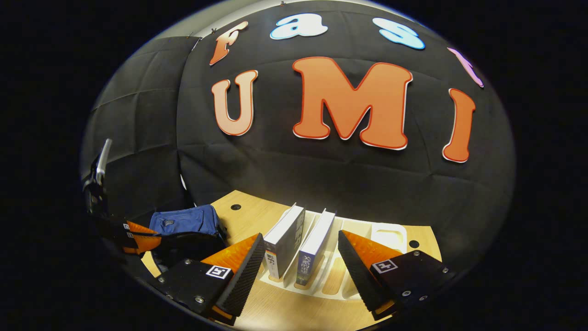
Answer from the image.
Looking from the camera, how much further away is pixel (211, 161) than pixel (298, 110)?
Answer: 28.9 centimeters.
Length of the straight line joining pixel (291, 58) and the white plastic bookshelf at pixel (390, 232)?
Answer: Straight line: 66.1 centimeters.
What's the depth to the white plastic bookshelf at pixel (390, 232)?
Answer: That's 28.6 centimeters.
